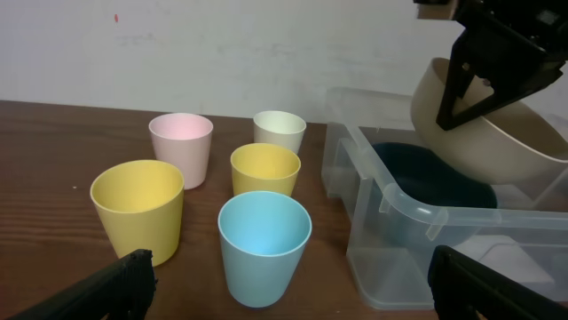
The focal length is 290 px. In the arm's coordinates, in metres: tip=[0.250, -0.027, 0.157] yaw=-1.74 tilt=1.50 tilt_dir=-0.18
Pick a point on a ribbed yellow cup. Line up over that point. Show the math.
Ribbed yellow cup: at (137, 190)
Spot straight below the gripper: below the picture
Offset right in the picture ≈ -0.135 m
Offset up in the picture ≈ 0.171 m
Picture right, in the arm's axes = (cos(yaw), sin(yaw)) = (cos(-1.74), sin(-1.74)) = (-0.168, -0.986)
Picture up, in the arm's axes = (-sin(yaw), cos(yaw)) = (0.986, -0.168)
Move = offset right · picture right + offset up · picture up = -0.135 · (-0.168, -0.986) + 0.171 · (0.986, -0.168) = (0.191, 0.104) m
New position = tip + move = (0.250, -0.027) + (0.191, 0.104) = (0.441, 0.077) m
Distance to move = √(0.191² + 0.104²) = 0.217 m
Lined up to begin with (within 0.02 m)? 0.217 ≥ 0.02, so no
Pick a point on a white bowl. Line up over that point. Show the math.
White bowl: at (506, 147)
Spot straight below the gripper: below the picture
Offset right in the picture ≈ 0.188 m
Offset up in the picture ≈ 0.148 m
Picture right, in the arm's axes = (cos(yaw), sin(yaw)) = (cos(-1.74), sin(-1.74)) = (-0.168, -0.986)
Picture up, in the arm's axes = (-sin(yaw), cos(yaw)) = (0.986, -0.168)
Move = offset right · picture right + offset up · picture up = 0.188 · (-0.168, -0.986) + 0.148 · (0.986, -0.168) = (0.114, -0.210) m
New position = tip + move = (0.250, -0.027) + (0.114, -0.210) = (0.364, -0.237) m
Distance to move = √(0.114² + (-0.210)²) = 0.239 m
Lined up to begin with (within 0.02 m)? 0.239 ≥ 0.02, so no
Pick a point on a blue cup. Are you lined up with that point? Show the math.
Blue cup: at (264, 221)
Spot straight below the gripper: below the picture
Offset right in the picture ≈ -0.002 m
Offset up in the picture ≈ 0.144 m
Picture right, in the arm's axes = (cos(yaw), sin(yaw)) = (cos(-1.74), sin(-1.74)) = (-0.168, -0.986)
Picture up, in the arm's axes = (-sin(yaw), cos(yaw)) = (0.986, -0.168)
Move = offset right · picture right + offset up · picture up = -0.002 · (-0.168, -0.986) + 0.144 · (0.986, -0.168) = (0.142, -0.022) m
New position = tip + move = (0.250, -0.027) + (0.142, -0.022) = (0.392, -0.049) m
Distance to move = √(0.142² + (-0.022)²) = 0.144 m
Lined up (within 0.02 m)? 0.144 ≥ 0.02, so no
